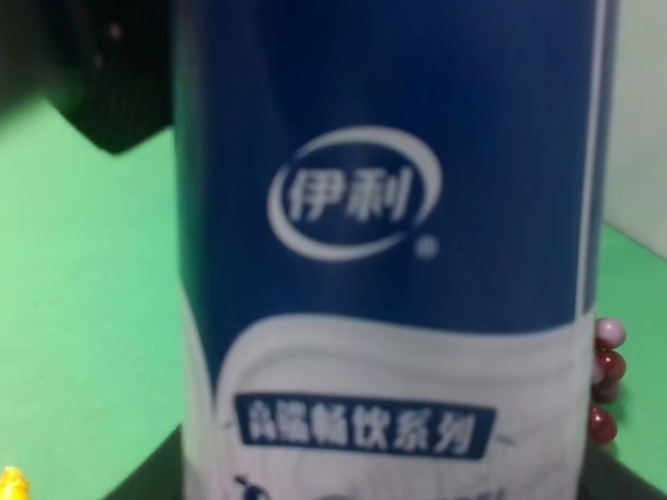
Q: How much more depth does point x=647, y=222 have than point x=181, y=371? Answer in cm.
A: That's about 8.5cm.
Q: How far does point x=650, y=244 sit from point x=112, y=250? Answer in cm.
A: That's roughly 35.2cm.
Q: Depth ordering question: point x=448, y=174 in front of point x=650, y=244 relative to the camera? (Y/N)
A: Y
